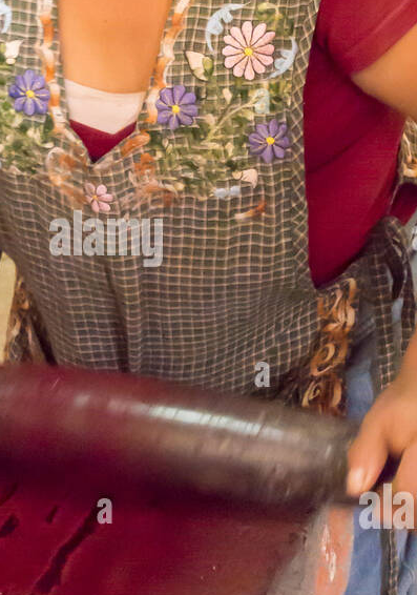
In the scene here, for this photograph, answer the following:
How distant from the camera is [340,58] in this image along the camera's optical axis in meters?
1.63

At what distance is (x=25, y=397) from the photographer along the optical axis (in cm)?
147

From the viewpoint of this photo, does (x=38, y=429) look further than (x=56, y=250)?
No

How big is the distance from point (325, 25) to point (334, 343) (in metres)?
0.49

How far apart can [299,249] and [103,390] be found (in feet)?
1.34

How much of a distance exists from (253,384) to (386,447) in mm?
495

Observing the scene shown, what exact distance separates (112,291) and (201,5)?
42 centimetres

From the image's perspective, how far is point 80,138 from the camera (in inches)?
66.0

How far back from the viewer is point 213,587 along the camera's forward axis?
1.51m

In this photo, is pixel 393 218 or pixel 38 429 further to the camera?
pixel 393 218

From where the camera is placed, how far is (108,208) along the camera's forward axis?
171 centimetres

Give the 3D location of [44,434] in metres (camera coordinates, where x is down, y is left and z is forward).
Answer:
(0.15, 0.18, 1.46)

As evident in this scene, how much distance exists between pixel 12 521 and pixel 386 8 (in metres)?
0.75

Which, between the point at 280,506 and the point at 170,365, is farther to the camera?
the point at 170,365

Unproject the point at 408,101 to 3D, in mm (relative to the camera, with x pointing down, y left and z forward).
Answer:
(-233, -237, 1627)

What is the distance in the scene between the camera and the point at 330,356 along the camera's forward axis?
192cm

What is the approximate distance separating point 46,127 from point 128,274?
0.23 meters

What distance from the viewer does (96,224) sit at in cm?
174

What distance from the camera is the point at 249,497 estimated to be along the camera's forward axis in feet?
4.78

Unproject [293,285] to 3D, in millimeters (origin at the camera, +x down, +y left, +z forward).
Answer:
(-16, -113, 1817)

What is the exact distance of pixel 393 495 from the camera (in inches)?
57.4
